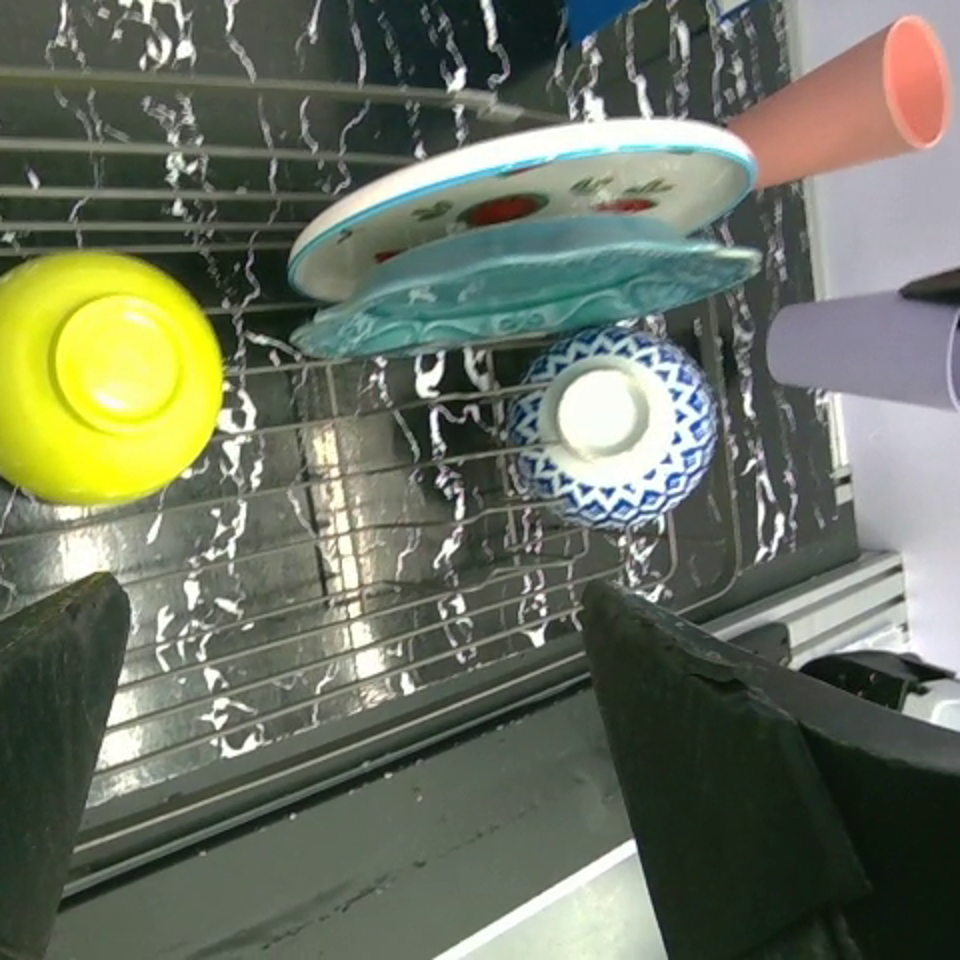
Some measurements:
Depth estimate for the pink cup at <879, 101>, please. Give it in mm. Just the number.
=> 512
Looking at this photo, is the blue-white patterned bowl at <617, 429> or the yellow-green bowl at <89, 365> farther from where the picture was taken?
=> blue-white patterned bowl
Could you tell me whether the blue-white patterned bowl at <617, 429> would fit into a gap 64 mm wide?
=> No.
